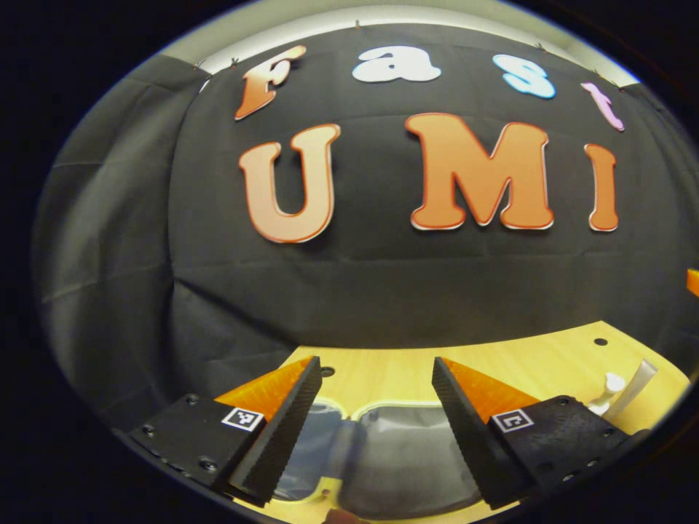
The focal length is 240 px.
<question>Is the spot at 489,207 less than 200 millimetres from the camera?</question>
<answer>no</answer>
<question>distance from camera to the spot at 370,330? I need it in mm. Digits only.</question>
<answer>654</answer>
<question>Can you tell how far the spot at 477,290 is from the camera? I need it in mm. Digits only.</question>
<answer>549</answer>
<question>What depth does the camera see the spot at 550,268 at? I need it in mm. Digits only.</question>
<answer>489</answer>
<question>What is the direct line distance between the spot at 489,207 and the spot at 370,330? I need it in mm. Digits only.</question>
<answer>509</answer>
<question>Depth of the spot at 454,314 from the viewer? I need it in mm. Digits only.</question>
<answer>577</answer>
<question>What's the depth of the spot at 352,177 in this frame? I need it in mm. Digits only.</question>
<answer>542</answer>
<question>How far does the spot at 369,215 lie from the point of view of this shot? I need it in mm. Digits only.</question>
<answer>558</answer>
